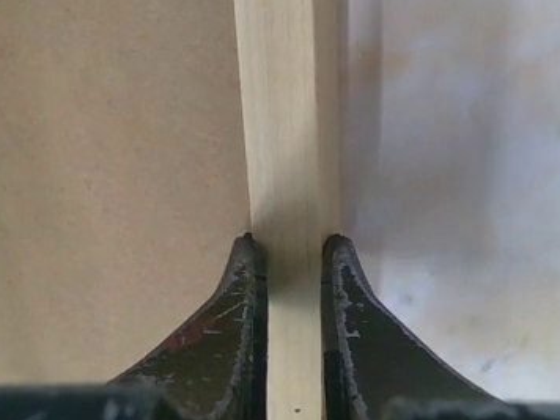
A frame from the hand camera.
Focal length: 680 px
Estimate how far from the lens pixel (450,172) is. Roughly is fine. About 137 mm.
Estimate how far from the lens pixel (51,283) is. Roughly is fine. About 187 mm.
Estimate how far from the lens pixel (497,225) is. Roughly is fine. About 140 mm.
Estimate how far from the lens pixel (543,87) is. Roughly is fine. About 122 mm.
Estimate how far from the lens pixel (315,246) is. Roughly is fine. About 132 mm.
